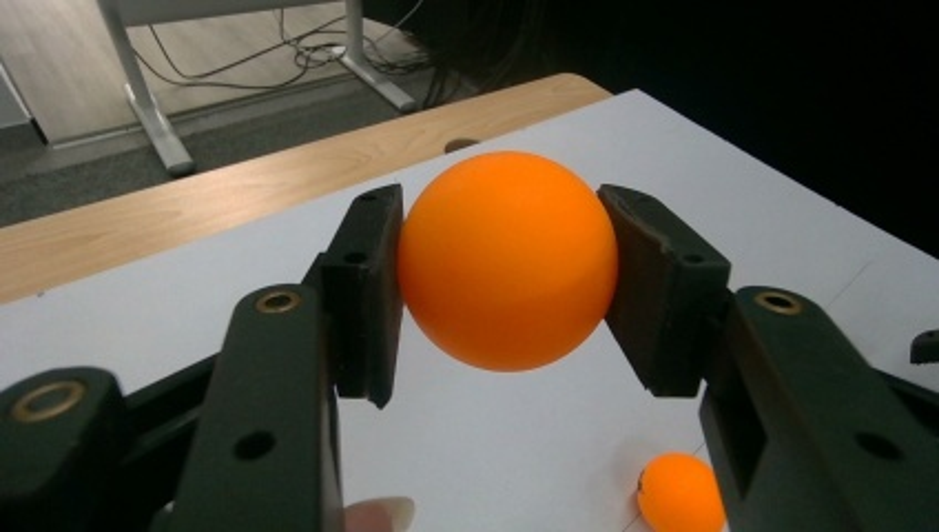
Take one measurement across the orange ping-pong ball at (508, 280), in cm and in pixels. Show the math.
True size ≈ 4.6 cm
Edge pixels: (508, 151), (508, 371)
Size in pixels = 371 - 151 = 220 px
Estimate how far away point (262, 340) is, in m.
0.067
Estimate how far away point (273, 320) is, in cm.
7.1
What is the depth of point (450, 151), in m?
0.483
